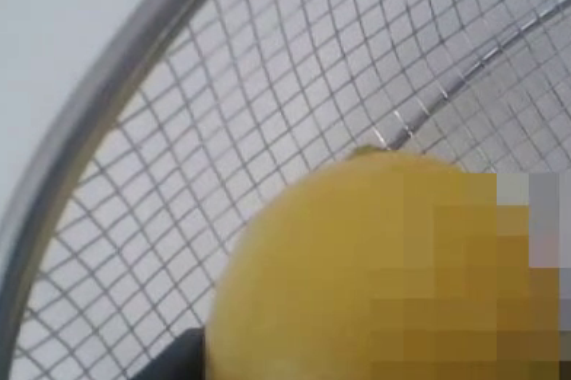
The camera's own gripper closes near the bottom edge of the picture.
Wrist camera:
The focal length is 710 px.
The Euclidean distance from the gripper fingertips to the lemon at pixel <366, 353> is three centimetres.
